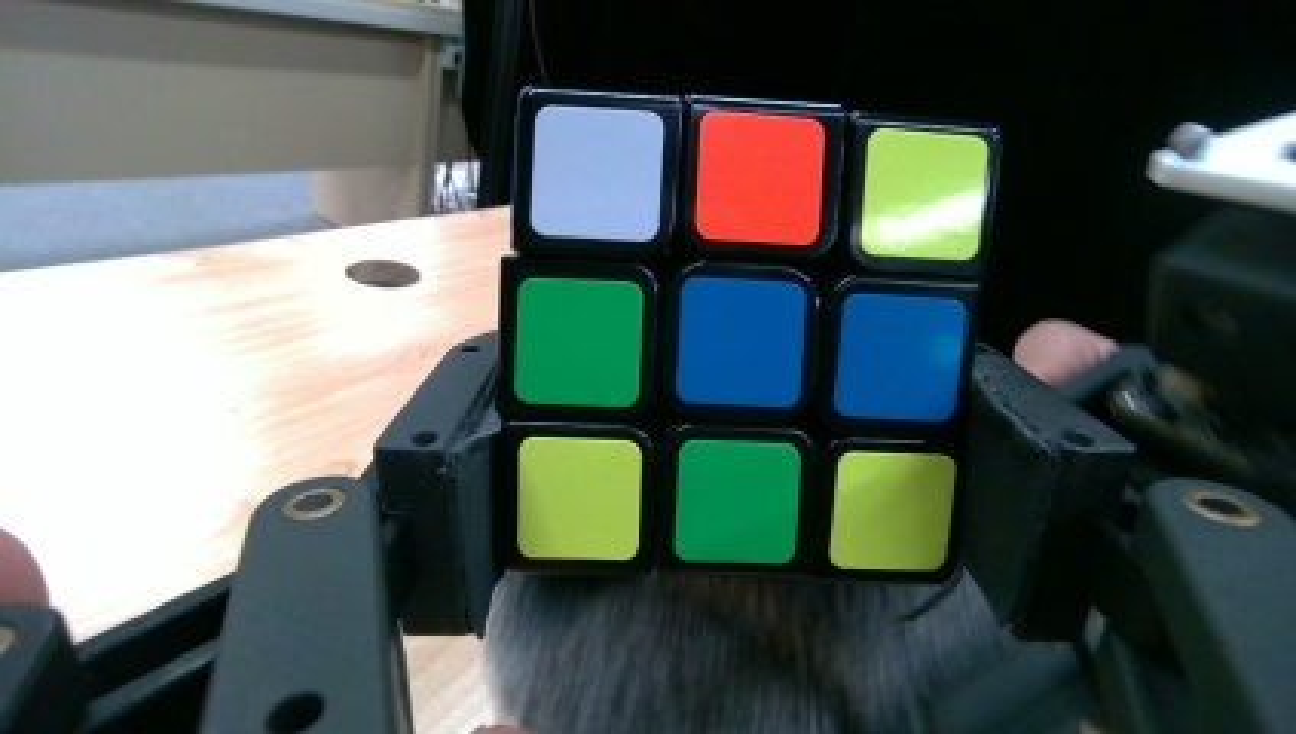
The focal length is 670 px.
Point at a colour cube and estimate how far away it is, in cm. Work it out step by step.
Pixel: (741, 273)
Opposite edges: (734, 570), (755, 99)
Span in the image = √((755 − 734)² + (570 − 99)²) = 471 px
Physical span ≈ 6.1 cm
Distance = focal length × physical span ÷ span in the image = 670 × 6.1 ÷ 471 = 8.7 cm
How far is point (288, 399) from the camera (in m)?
0.322
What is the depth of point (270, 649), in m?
0.052
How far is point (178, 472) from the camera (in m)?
0.266
